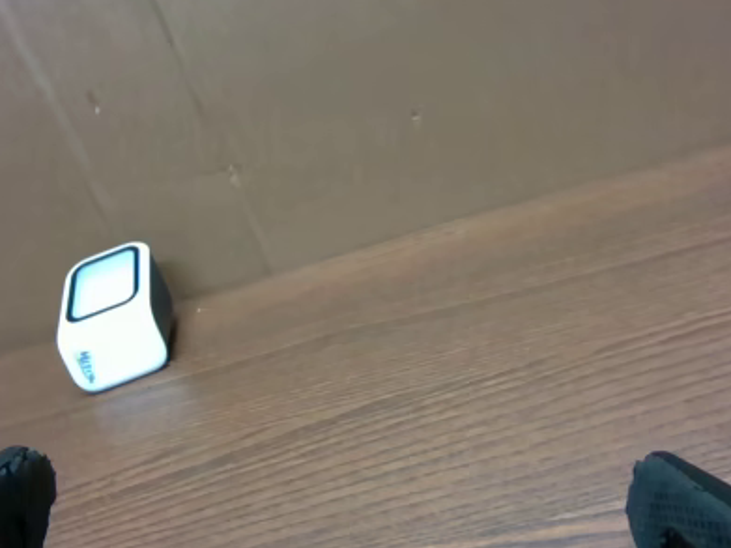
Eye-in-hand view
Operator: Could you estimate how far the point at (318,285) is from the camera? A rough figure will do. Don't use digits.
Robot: sixty centimetres
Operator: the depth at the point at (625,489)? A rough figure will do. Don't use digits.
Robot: thirty centimetres
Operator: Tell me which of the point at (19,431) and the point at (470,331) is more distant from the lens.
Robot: the point at (19,431)
